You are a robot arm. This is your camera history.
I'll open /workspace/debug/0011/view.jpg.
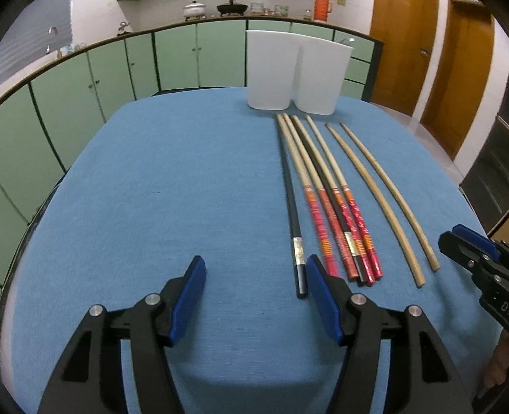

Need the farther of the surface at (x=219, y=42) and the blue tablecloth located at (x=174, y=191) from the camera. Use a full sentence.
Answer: Of the surface at (x=219, y=42) and the blue tablecloth located at (x=174, y=191), the one sitting further away is the surface at (x=219, y=42).
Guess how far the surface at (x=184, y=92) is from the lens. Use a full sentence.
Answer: The surface at (x=184, y=92) appears at a camera distance of 35.4 cm.
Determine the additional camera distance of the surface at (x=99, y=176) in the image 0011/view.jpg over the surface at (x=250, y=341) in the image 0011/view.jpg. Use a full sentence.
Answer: The extra depth of the surface at (x=99, y=176) in the image 0011/view.jpg over the surface at (x=250, y=341) in the image 0011/view.jpg is 8.8 cm.
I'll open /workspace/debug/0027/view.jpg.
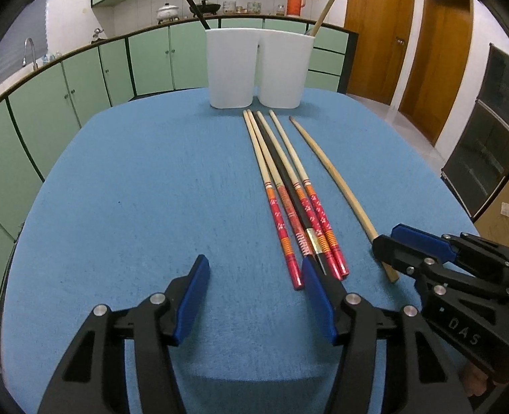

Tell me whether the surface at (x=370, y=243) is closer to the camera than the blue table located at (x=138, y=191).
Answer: yes
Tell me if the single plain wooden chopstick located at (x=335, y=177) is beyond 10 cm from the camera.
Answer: yes
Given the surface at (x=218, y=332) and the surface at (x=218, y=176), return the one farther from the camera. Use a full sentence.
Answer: Comparing the surface at (x=218, y=176) and the surface at (x=218, y=332), the more distant object is the surface at (x=218, y=176).
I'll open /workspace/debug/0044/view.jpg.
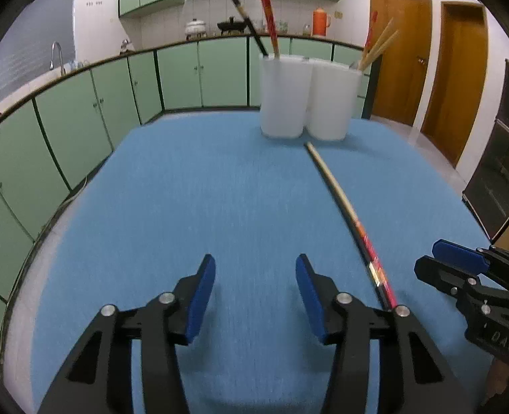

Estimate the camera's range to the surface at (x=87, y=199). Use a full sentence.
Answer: Looking through the camera, the surface at (x=87, y=199) is about 20.5 cm away.
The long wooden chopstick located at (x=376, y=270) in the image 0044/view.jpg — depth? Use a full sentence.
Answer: The depth of the long wooden chopstick located at (x=376, y=270) in the image 0044/view.jpg is 13.8 cm.
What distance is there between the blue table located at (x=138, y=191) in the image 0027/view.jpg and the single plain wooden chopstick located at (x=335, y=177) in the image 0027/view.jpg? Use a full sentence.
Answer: The straight-line distance between the blue table located at (x=138, y=191) in the image 0027/view.jpg and the single plain wooden chopstick located at (x=335, y=177) in the image 0027/view.jpg is 18.3 cm.
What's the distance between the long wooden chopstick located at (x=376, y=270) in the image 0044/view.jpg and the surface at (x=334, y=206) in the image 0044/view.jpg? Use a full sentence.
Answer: Taking depth into account, the long wooden chopstick located at (x=376, y=270) in the image 0044/view.jpg and the surface at (x=334, y=206) in the image 0044/view.jpg are 7.9 cm apart.
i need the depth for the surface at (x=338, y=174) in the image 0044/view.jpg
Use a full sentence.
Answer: The range from the camera to the surface at (x=338, y=174) in the image 0044/view.jpg is 23.6 cm.
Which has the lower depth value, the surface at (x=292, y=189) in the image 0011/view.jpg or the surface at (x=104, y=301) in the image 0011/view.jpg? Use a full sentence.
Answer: Between the surface at (x=292, y=189) in the image 0011/view.jpg and the surface at (x=104, y=301) in the image 0011/view.jpg, the one more in the foreground is the surface at (x=104, y=301) in the image 0011/view.jpg.
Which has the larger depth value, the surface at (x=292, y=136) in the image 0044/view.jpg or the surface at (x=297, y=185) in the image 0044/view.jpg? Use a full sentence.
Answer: Between the surface at (x=292, y=136) in the image 0044/view.jpg and the surface at (x=297, y=185) in the image 0044/view.jpg, the object deeper in the scene is the surface at (x=292, y=136) in the image 0044/view.jpg.
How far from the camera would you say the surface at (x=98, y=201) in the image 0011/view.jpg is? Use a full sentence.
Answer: The surface at (x=98, y=201) in the image 0011/view.jpg appears at a camera distance of 16.1 cm.
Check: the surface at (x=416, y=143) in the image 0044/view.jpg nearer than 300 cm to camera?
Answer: yes
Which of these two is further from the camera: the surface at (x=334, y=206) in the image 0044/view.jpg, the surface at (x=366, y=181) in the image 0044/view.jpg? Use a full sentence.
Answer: Of the two, the surface at (x=334, y=206) in the image 0044/view.jpg and the surface at (x=366, y=181) in the image 0044/view.jpg, the farther is the surface at (x=366, y=181) in the image 0044/view.jpg.
